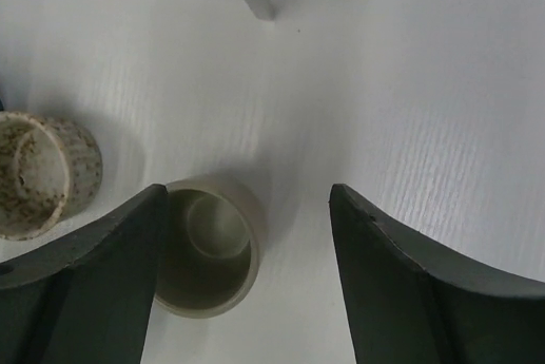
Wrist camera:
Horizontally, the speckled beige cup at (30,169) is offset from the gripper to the left.
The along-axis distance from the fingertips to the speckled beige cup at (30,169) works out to 2.8 inches.
